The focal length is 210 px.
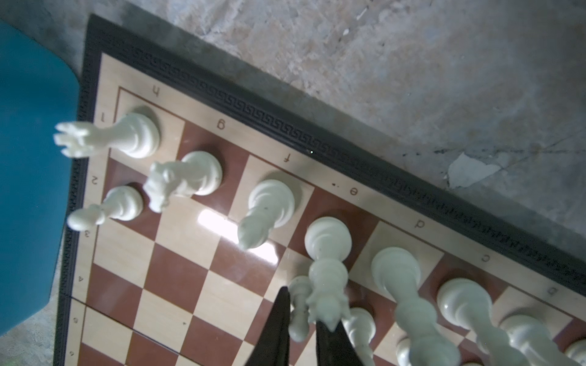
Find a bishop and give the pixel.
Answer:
(269, 206)

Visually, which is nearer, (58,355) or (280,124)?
(280,124)

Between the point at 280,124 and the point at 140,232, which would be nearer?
the point at 280,124

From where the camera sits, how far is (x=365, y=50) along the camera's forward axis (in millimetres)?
88

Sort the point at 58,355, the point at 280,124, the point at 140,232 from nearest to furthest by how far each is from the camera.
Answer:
the point at 280,124
the point at 140,232
the point at 58,355

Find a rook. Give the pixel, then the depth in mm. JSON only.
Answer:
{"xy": [136, 136], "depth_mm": 83}

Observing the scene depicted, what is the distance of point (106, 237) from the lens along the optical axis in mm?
109

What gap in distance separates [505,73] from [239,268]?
5.55 inches

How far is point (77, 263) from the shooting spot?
0.116m

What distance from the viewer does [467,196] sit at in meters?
0.096

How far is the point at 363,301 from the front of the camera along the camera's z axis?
99mm

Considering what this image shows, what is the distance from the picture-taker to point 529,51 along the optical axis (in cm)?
8.0

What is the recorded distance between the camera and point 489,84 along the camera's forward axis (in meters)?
0.085

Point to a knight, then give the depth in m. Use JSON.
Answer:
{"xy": [187, 177], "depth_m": 0.074}

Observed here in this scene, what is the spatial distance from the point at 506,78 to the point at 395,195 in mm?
63

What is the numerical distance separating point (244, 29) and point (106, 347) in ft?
0.637

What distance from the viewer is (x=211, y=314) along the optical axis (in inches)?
4.43

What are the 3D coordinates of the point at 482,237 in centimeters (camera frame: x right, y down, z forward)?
(7.5, 2.2, 8.5)

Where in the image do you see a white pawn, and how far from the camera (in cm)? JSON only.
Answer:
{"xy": [299, 285], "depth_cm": 9.3}

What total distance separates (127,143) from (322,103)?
0.270ft

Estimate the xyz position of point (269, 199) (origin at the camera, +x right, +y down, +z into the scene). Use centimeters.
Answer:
(-1.2, 0.7, 8.1)
